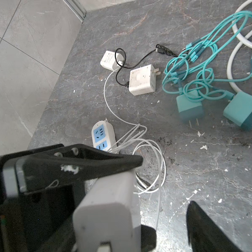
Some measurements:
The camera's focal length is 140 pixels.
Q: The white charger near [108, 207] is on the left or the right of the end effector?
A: left
